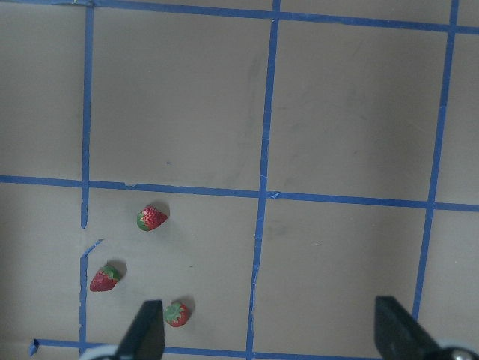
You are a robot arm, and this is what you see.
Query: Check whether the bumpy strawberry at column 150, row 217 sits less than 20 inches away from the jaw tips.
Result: Yes
